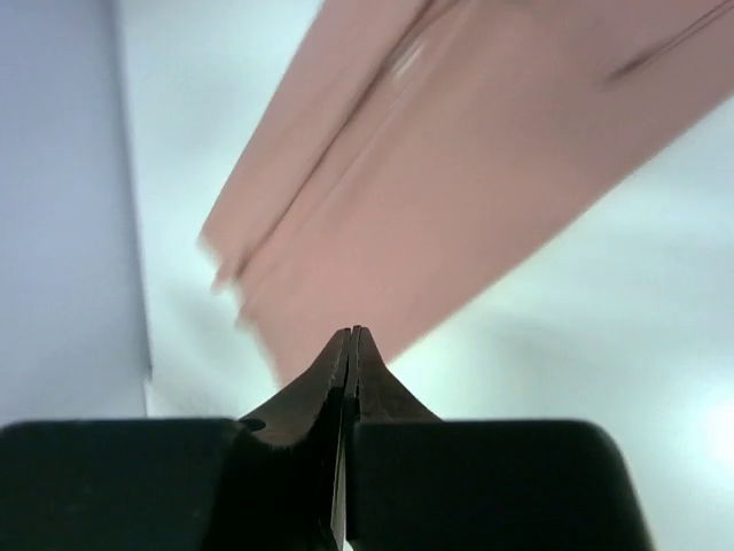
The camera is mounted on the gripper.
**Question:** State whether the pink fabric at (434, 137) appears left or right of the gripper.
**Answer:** Right for the pink fabric at (434, 137).

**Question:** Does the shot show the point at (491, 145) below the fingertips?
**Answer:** No.

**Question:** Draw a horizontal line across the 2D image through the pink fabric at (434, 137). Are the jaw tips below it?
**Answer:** Yes.

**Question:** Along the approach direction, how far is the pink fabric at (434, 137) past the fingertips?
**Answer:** About 0.176 m, forward only.

